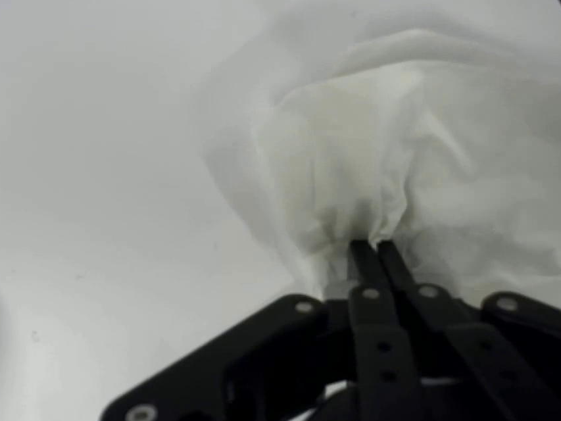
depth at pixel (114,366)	0.17 meters
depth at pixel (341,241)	0.17 meters
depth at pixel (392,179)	0.17 meters
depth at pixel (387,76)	0.16 meters
